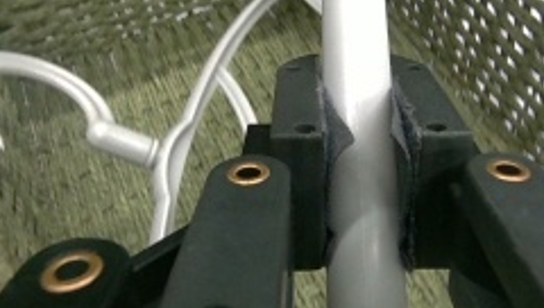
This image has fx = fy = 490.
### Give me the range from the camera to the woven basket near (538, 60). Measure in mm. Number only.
228

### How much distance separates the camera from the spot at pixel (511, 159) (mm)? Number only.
78

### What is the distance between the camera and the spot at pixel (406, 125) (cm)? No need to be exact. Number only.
9

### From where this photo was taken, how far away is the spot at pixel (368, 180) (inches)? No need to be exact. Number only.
4

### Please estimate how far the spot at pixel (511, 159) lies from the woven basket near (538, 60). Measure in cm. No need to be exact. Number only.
18

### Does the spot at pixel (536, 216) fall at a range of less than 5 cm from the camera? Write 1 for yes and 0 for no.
0

